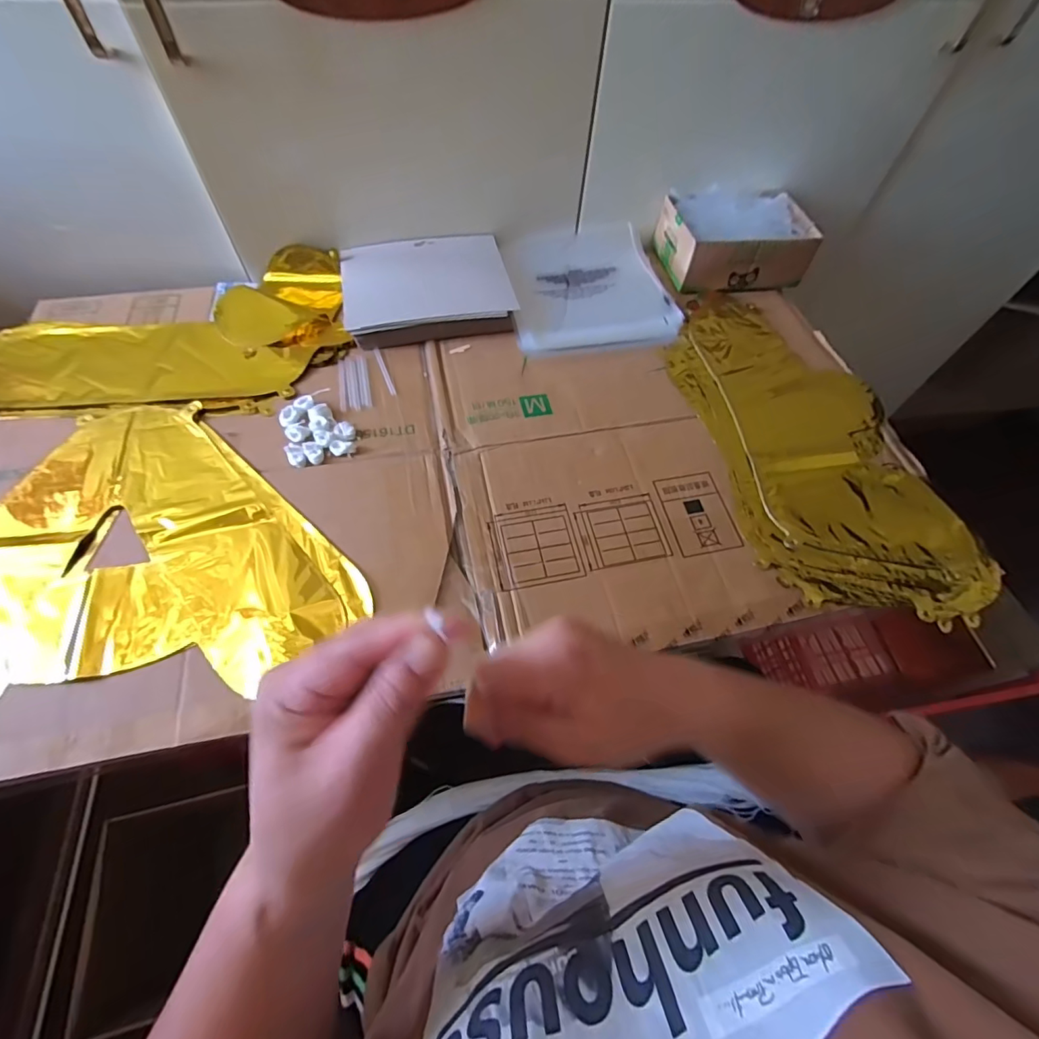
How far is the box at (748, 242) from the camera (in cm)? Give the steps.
Edges: (652, 244), (823, 237)
Physical span ≈ 23.7 cm
Span in the image = √((823 - 652)² + (244 - 237)²) = 171 px
Focal length ≈ 490 px
Depth = focal length · physical span / span in the image = 490 · 23.7 / 171 = 67.9 cm
